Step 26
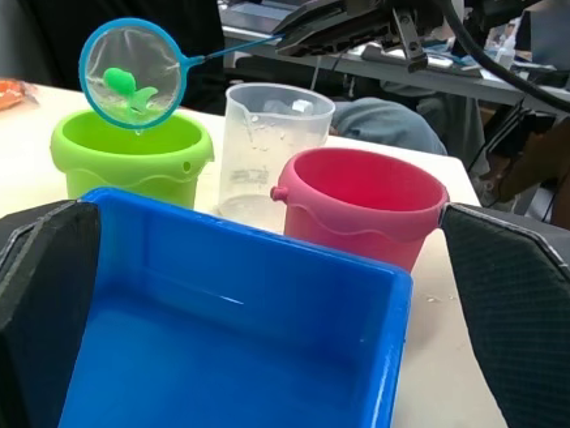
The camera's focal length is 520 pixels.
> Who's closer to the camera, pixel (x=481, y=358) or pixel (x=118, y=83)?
Pixel (x=481, y=358) is the nearer one.
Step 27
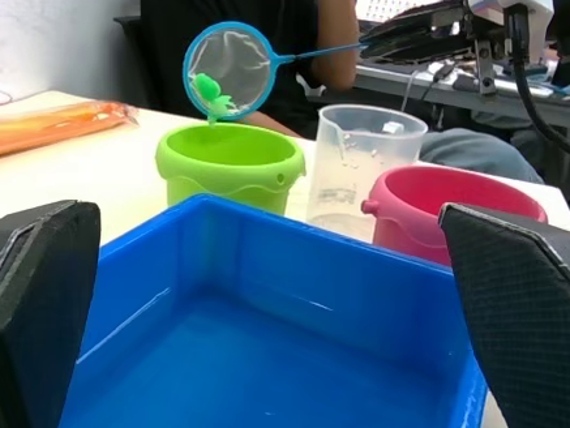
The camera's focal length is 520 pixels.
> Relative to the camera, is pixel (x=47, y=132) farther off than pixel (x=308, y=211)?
yes
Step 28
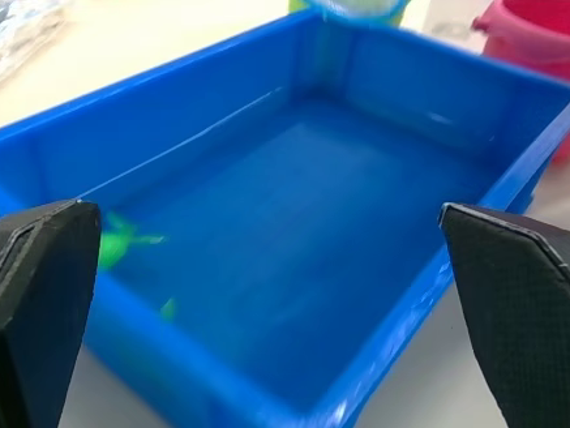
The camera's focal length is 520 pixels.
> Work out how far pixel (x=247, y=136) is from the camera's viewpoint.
I'd say 0.364 metres.
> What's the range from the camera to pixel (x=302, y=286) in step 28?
The camera is 0.267 metres from pixel (x=302, y=286) in step 28.
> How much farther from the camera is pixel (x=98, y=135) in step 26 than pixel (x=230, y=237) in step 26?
by 0.101 metres
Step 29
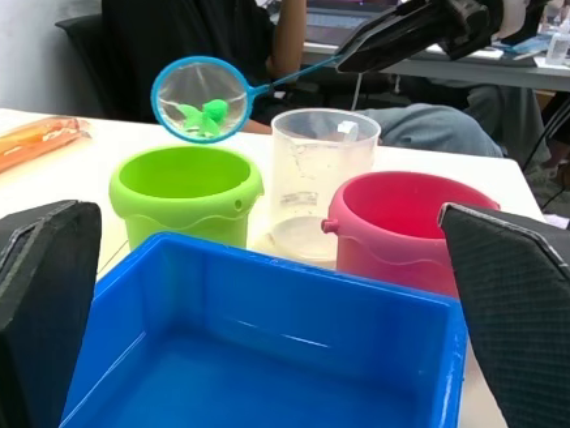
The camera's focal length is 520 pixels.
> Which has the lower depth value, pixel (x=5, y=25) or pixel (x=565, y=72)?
Pixel (x=5, y=25), it seems.
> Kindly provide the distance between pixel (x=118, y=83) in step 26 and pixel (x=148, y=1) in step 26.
I get 0.659 metres.
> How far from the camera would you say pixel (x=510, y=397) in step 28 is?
It's about 0.078 metres away.
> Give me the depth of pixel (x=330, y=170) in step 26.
0.406 metres from the camera.
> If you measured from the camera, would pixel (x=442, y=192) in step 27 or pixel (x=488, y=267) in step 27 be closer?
I'd say pixel (x=488, y=267) in step 27.
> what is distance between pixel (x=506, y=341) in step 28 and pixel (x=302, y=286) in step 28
Around 0.190 metres, point to point.
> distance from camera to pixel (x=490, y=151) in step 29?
The depth is 1.013 metres.
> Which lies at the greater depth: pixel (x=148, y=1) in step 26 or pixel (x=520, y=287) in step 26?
Pixel (x=148, y=1) in step 26 is further away.
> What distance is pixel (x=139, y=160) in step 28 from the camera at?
The camera is 0.294 metres from pixel (x=139, y=160) in step 28.
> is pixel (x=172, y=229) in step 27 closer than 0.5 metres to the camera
yes
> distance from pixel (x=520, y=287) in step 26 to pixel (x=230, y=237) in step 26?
Somewhere around 0.231 metres.
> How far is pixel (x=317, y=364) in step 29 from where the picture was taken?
About 0.327 metres.
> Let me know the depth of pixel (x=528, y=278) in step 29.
It's about 0.074 metres away.
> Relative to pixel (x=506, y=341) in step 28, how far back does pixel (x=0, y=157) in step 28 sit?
The gap is 0.148 metres.
